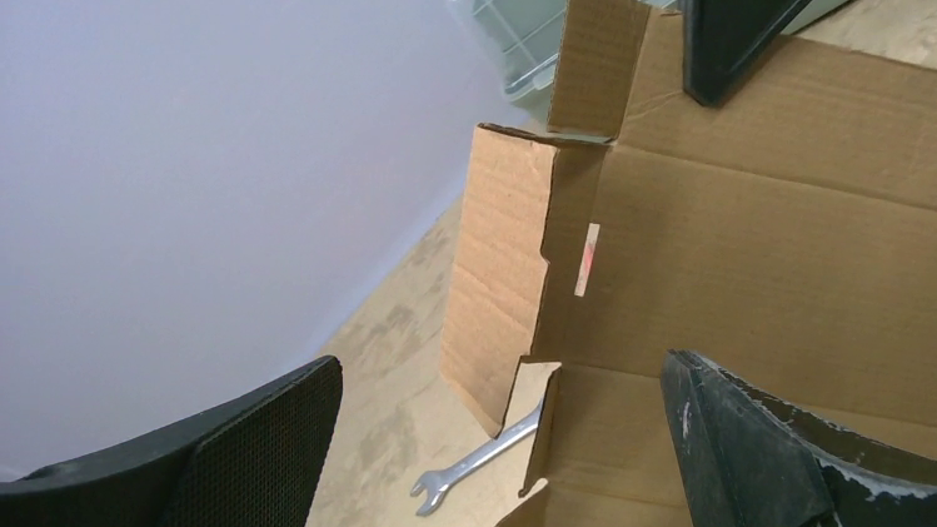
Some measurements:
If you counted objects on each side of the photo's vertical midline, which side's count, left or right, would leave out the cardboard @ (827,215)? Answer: left
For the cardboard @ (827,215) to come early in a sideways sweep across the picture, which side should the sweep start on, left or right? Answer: right
